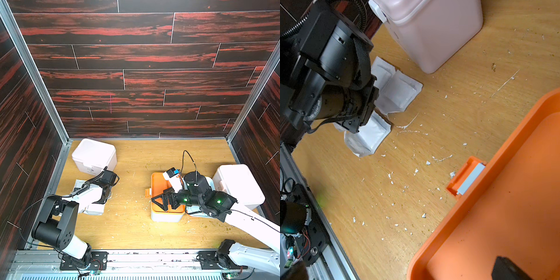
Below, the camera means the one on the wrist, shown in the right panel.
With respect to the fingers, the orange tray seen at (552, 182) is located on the right.
